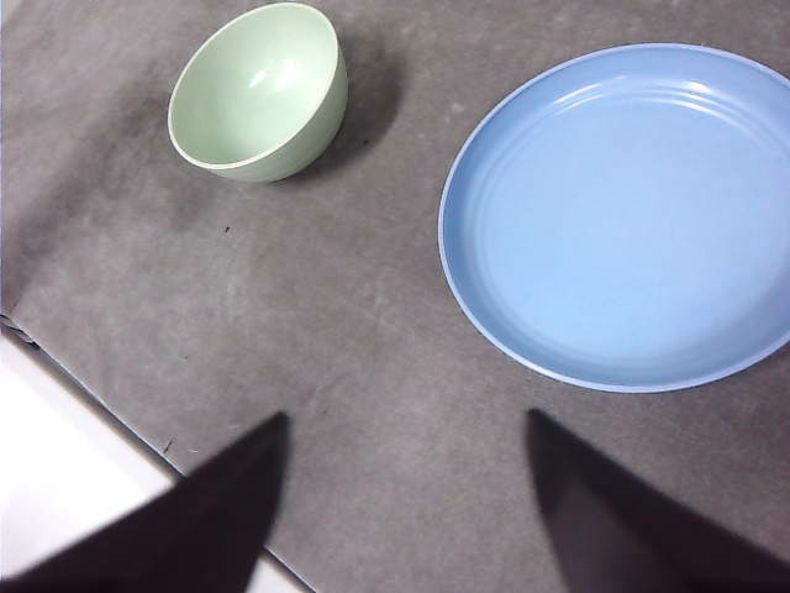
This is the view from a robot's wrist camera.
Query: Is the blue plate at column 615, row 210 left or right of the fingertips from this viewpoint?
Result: right
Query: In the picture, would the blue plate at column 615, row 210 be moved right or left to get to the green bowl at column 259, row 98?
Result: left
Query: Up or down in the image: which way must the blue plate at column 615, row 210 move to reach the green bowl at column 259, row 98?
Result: up
